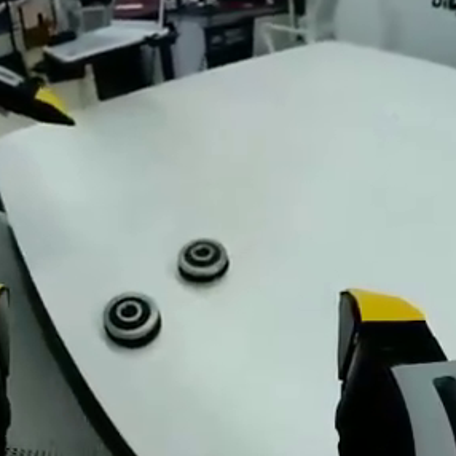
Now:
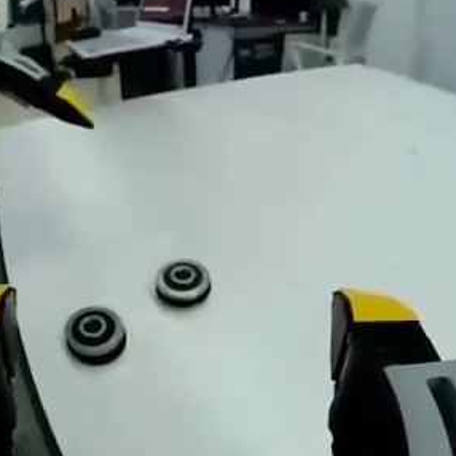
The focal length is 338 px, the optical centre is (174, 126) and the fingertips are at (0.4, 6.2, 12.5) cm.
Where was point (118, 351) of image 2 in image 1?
[153, 332]
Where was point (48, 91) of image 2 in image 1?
[27, 96]
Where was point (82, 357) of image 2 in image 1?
[120, 341]
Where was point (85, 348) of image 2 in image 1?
[123, 332]
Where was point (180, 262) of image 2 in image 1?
[199, 241]
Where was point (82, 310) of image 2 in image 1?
[116, 297]
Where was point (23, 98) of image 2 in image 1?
[2, 105]
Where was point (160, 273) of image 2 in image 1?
[181, 253]
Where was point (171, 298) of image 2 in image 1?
[193, 275]
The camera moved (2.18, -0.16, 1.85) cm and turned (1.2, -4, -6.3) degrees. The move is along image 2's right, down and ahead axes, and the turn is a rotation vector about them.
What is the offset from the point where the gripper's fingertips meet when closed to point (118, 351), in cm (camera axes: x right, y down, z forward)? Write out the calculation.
Same point in image 1: (153, 332)
Lens distortion: too large to triangulate
Depth by eye ≈ 19.1 cm
Right of the camera ≈ -3.9 cm
Down from the camera ≈ 15.4 cm
Offset = (right, down, depth) - fingertips = (-3.9, 15.4, 19.1) - (0.4, 6.2, 12.5) = (-4.3, 9.2, 6.6) cm
Between the fingers? no
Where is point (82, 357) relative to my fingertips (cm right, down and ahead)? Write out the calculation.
Same point in image 1: (120, 341)
Lens distortion: too large to triangulate
Depth by eye ≈ 18.3 cm
Right of the camera ≈ -6.3 cm
Down from the camera ≈ 15.7 cm
Offset = (right, down, depth) - fingertips = (-6.3, 15.7, 18.3) - (0.4, 6.2, 12.5) = (-6.7, 9.5, 5.8) cm
Between the fingers? no
